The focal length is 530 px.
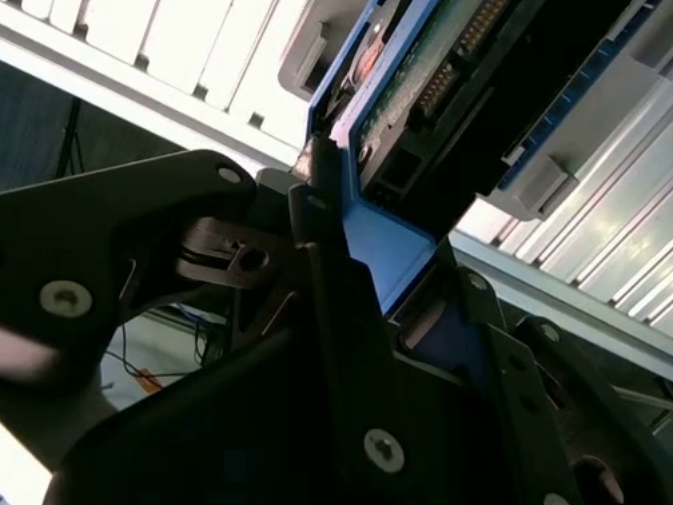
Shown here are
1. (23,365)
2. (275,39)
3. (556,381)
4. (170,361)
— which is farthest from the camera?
(170,361)

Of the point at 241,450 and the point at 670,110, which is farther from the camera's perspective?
the point at 670,110

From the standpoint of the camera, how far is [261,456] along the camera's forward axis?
0.214 ft

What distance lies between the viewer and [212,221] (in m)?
0.10

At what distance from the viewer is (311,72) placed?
1.029 ft

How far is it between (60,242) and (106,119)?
1.26 metres

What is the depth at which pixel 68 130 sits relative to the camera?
1.08m

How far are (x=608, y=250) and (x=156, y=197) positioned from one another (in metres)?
0.39

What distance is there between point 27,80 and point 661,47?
4.130 ft

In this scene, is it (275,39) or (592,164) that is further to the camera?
(592,164)

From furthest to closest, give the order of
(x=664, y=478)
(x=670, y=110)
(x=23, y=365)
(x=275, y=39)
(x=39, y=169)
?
(x=39, y=169) → (x=670, y=110) → (x=275, y=39) → (x=664, y=478) → (x=23, y=365)

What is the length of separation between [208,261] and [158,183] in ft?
0.07

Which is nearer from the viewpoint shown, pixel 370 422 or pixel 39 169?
pixel 370 422

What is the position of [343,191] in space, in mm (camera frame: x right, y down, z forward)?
(2, -15, 131)

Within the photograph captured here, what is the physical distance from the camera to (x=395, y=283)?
137 millimetres

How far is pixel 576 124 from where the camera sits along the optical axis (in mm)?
341

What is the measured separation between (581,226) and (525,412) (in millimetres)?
344

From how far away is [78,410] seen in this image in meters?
0.07

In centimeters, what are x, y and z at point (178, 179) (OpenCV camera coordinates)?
(-3.0, -1.4, 9.8)

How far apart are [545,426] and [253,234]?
0.06 metres

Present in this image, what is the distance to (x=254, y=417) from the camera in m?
0.07

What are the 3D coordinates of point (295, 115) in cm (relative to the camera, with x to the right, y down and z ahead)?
(-2.7, -9.0, 34.5)

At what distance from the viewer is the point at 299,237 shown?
0.329 ft
